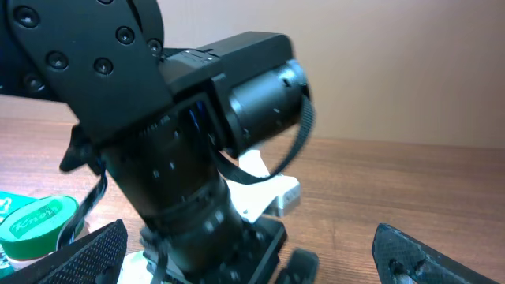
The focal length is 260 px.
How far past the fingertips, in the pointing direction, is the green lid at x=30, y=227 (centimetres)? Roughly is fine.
11 centimetres
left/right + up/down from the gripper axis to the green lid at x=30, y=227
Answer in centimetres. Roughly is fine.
21 centimetres left, 10 centimetres down
